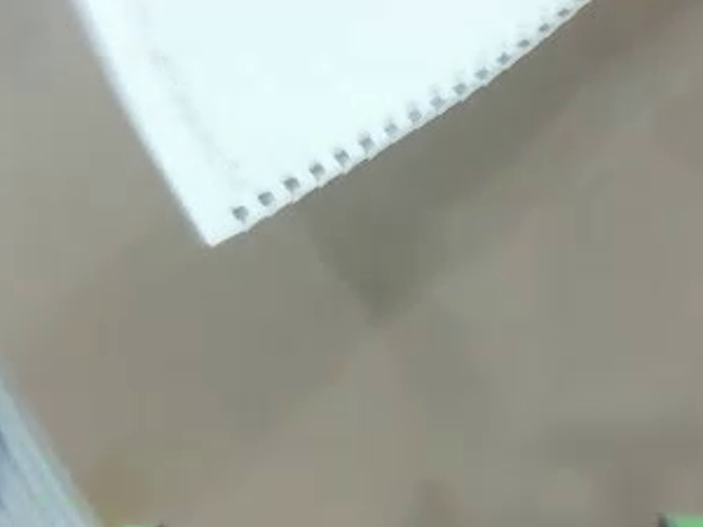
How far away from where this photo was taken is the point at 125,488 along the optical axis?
0.432 meters

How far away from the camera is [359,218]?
43.2 cm

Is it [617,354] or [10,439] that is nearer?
[617,354]

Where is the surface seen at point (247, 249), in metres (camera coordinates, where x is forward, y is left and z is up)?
(0.446, 0.055, 0.008)

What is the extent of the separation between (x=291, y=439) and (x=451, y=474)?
0.266 ft

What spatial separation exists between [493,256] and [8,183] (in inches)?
12.01

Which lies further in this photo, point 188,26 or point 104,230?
point 104,230

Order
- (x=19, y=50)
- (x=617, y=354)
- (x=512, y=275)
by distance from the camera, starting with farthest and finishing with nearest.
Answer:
(x=19, y=50), (x=512, y=275), (x=617, y=354)

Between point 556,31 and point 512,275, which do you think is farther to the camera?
point 556,31

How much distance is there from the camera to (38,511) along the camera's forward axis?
60.2cm

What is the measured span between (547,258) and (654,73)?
0.114 metres

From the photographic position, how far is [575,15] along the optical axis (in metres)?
0.431

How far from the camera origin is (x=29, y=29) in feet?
1.762

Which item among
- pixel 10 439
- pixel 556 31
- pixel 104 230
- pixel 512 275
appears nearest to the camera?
pixel 512 275

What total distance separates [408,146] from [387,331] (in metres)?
0.097

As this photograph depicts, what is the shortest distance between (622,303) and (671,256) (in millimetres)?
33

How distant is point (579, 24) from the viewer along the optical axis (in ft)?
1.407

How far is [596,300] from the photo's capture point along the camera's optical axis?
0.388m

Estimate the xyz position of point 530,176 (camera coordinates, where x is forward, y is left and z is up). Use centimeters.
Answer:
(41.3, -8.8, 4.3)

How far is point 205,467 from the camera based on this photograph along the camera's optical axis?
422 mm

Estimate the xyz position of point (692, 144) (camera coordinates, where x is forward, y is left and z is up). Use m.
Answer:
(0.395, -0.167, 0.060)

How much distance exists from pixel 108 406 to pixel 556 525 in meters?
0.242

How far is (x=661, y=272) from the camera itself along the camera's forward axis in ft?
1.256
